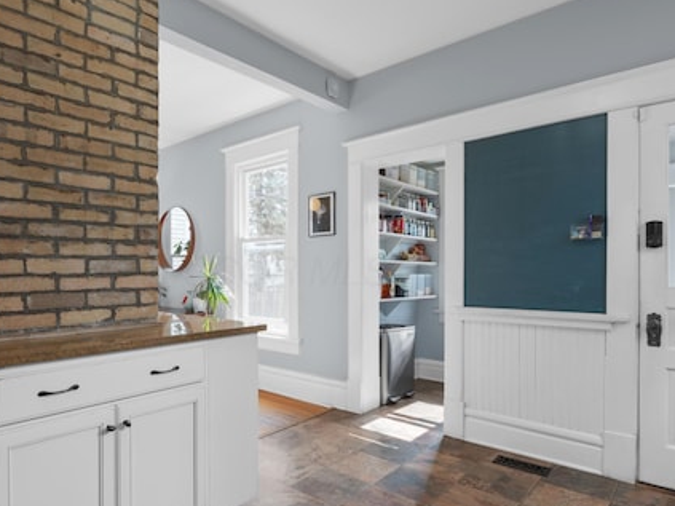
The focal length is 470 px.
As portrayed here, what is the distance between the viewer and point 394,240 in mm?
4678

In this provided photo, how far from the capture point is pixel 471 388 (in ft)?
10.8

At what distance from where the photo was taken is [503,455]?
3.05m

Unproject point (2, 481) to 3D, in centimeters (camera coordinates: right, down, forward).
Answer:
(-102, 69, 129)

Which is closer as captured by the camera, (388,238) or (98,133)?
(98,133)

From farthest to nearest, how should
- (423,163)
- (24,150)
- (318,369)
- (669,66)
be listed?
(423,163), (318,369), (669,66), (24,150)

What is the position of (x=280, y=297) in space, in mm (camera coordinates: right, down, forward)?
(-587, 448, 4610)

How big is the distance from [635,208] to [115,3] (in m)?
2.87

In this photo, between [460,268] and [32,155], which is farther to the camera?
[460,268]

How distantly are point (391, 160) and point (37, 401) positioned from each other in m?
3.01

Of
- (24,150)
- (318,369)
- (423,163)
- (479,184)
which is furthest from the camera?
(423,163)

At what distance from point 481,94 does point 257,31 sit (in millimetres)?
1555

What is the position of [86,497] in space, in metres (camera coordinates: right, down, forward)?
(-0.86, 0.84, 1.49)

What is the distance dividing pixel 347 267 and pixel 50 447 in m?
2.78

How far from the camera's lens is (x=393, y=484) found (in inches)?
101

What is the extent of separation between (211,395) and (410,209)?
125 inches

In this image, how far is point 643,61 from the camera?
2788mm

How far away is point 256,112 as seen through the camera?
4.63m

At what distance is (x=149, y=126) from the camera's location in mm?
2206

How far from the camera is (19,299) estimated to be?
1.69m

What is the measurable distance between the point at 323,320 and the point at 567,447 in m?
1.98

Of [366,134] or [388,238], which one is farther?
[388,238]

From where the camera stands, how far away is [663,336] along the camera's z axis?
2.72 m
